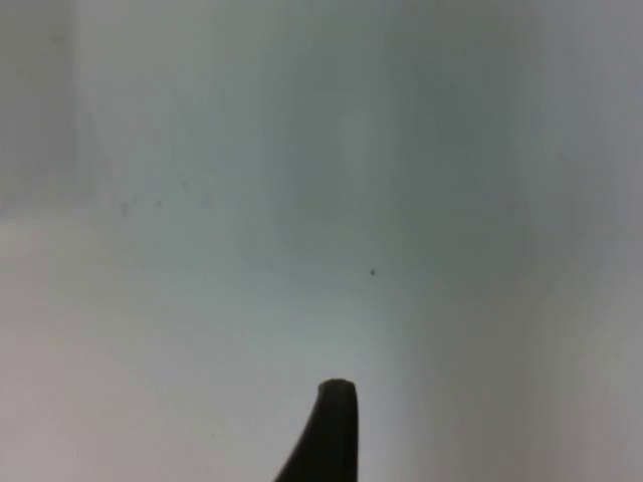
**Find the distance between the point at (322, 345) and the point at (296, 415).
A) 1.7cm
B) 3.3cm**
B) 3.3cm

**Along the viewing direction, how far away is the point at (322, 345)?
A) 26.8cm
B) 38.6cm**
A) 26.8cm

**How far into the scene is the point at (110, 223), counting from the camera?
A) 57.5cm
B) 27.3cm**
B) 27.3cm

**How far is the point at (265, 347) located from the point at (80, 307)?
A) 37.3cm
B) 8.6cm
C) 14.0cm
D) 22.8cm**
B) 8.6cm

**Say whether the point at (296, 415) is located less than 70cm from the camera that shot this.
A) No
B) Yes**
B) Yes

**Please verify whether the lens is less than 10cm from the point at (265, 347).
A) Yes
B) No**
B) No

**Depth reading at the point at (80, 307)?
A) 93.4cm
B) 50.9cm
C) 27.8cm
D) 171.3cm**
C) 27.8cm

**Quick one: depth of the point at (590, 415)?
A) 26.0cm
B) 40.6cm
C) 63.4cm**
A) 26.0cm

